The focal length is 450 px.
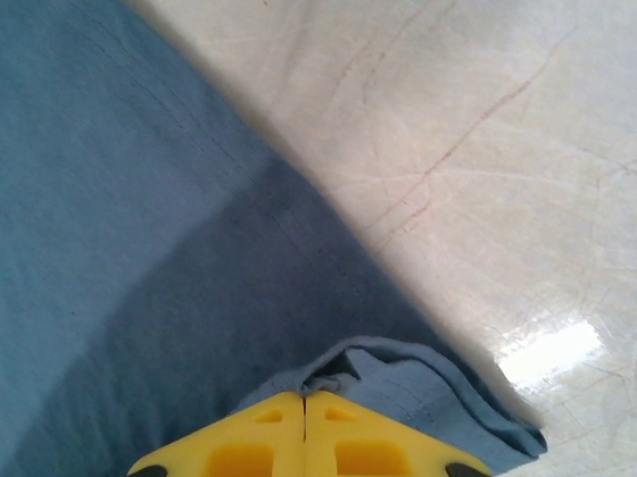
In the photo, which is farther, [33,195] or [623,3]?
[33,195]

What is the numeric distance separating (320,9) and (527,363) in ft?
0.404

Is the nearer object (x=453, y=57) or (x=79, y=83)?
(x=453, y=57)

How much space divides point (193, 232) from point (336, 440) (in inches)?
4.27

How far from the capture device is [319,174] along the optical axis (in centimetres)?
13.8

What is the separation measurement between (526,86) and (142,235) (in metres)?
0.135

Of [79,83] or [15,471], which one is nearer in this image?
[79,83]

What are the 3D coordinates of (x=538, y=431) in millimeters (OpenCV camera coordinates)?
(72, 64, 148)

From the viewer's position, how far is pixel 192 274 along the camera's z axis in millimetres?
167

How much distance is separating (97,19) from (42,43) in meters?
0.027

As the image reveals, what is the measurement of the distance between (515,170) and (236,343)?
0.114m

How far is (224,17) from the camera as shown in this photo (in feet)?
0.420

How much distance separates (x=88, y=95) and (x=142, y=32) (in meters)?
0.035

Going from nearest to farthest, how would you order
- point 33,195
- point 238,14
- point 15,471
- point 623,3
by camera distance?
1. point 623,3
2. point 238,14
3. point 33,195
4. point 15,471

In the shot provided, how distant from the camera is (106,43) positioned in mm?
144

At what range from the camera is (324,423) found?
0.075 metres

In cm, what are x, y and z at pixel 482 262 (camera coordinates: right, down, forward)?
(4.9, 0.7, 13.5)

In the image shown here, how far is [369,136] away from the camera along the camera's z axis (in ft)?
0.427

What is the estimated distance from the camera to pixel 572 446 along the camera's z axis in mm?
150

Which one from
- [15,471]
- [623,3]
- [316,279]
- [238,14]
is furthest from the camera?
[15,471]

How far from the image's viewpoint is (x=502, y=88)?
11.7 centimetres

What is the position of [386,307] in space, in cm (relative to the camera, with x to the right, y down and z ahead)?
(2.2, 2.2, 14.7)

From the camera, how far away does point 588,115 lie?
4.51 inches
